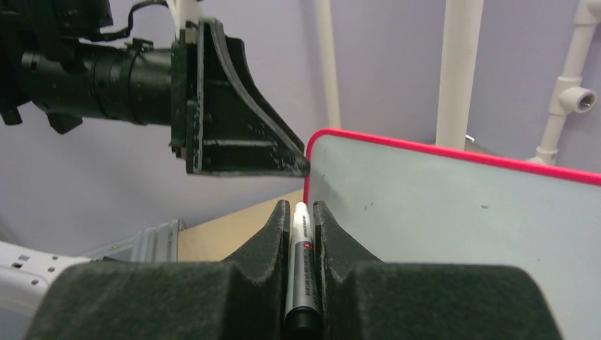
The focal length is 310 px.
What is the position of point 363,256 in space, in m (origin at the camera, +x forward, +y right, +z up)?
(0.093, 0.017, -0.025)

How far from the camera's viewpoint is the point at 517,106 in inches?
25.17

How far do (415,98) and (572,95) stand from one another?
0.980 feet

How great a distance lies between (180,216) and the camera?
67.5cm

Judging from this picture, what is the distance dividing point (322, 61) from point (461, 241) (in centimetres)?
47.5

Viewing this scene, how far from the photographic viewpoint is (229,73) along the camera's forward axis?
19.6 centimetres

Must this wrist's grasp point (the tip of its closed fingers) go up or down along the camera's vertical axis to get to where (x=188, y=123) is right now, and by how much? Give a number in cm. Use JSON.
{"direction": "up", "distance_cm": 5.9}

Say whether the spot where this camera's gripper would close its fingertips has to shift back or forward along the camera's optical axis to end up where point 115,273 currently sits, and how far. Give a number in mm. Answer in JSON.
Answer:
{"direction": "back", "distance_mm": 114}

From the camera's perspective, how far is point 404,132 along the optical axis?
773 mm

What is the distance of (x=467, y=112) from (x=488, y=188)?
87 mm

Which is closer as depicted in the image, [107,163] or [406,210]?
[406,210]

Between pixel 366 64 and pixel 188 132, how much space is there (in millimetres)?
546

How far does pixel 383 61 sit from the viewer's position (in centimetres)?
67.2

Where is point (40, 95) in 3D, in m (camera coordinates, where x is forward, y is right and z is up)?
(0.214, -0.187, 0.055)

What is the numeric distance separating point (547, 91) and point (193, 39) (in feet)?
2.12

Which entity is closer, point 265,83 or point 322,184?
point 322,184

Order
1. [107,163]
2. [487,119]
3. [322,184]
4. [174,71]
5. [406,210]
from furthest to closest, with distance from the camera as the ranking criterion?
1. [487,119]
2. [107,163]
3. [322,184]
4. [406,210]
5. [174,71]

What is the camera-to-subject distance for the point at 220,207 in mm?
695

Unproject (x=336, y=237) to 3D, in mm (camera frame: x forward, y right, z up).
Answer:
(103, 10, -21)

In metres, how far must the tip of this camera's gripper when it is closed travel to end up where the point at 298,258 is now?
0.04

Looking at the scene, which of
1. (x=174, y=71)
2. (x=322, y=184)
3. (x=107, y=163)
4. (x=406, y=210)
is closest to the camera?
(x=174, y=71)

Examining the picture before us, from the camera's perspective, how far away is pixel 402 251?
0.827 ft

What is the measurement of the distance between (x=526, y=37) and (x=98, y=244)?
95.3 centimetres

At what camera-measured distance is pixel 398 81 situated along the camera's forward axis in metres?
0.70

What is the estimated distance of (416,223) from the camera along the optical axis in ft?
0.79

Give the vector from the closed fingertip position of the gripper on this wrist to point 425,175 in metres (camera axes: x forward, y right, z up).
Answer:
(0.082, 0.091, 0.025)

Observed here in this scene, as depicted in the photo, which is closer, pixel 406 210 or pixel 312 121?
pixel 406 210
